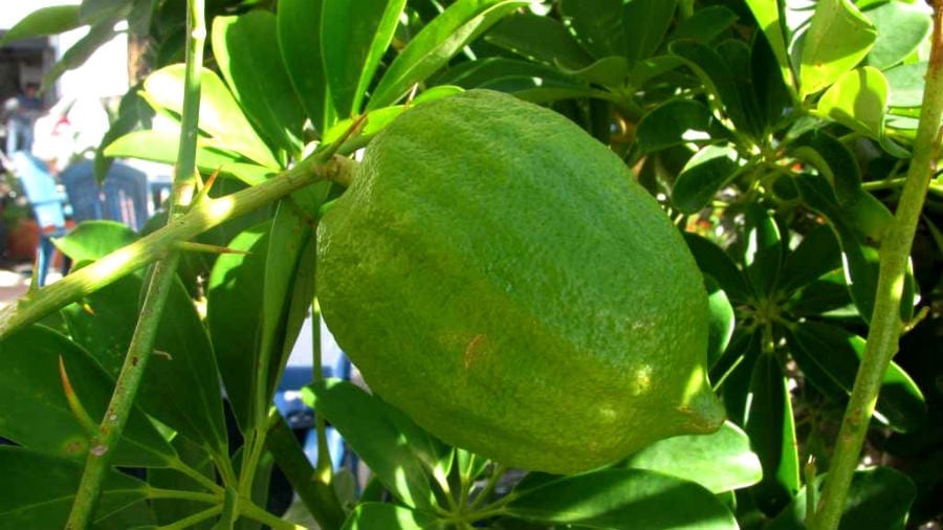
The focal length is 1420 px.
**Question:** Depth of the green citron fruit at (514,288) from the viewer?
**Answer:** About 328 mm

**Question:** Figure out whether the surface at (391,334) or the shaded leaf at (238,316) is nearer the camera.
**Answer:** The surface at (391,334)

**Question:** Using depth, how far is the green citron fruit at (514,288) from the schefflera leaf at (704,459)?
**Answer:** About 107 mm

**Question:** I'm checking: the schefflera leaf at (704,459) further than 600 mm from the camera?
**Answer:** No

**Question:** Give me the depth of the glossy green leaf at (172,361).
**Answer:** About 407 mm

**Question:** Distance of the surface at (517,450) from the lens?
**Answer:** About 340 mm

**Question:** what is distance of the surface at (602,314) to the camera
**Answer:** About 326 mm

